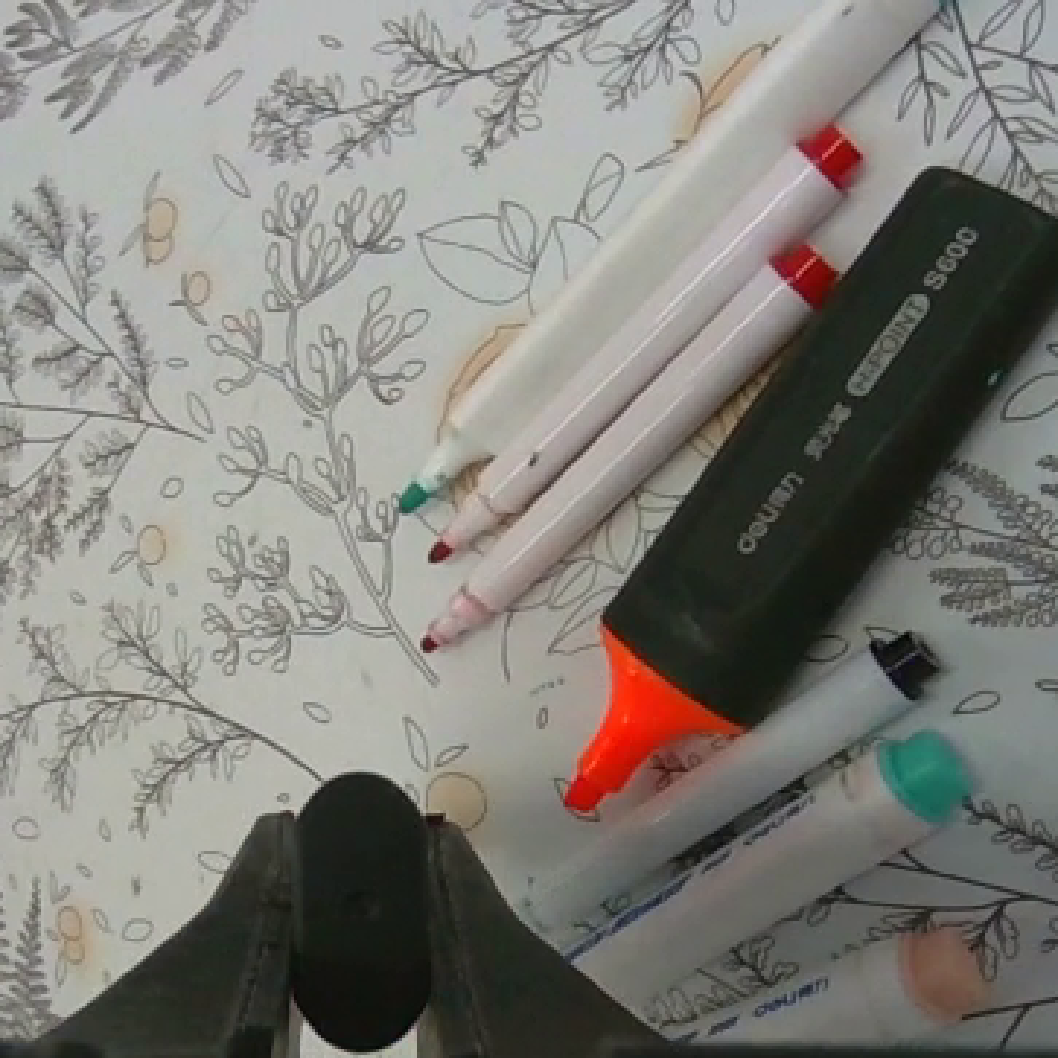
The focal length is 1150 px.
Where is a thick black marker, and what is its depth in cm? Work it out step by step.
Location: (875, 397)
Edge pixels: (581, 808), (1016, 199)
Size in pixels = √((1016 − 581)² + (808 − 199)²) = 748 px
Real size ≈ 9.8 cm
Distance = focal length × real size ÷ size in pixels = 1150 × 9.8 ÷ 748 = 15.1 cm
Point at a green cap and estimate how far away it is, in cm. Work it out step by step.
Location: (925, 773)
Edge pixels: (895, 742), (959, 806)
Size in pixels = √((959 − 895)² + (806 − 742)²) = 91 px
Real size ≈ 1.2 cm
Distance = focal length × real size ÷ size in pixels = 1150 × 1.2 ÷ 91 = 15.2 cm
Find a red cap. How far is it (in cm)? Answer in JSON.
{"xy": [835, 155], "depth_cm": 15.3}
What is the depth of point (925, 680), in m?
0.15
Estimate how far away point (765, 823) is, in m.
0.16
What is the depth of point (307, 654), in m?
0.22
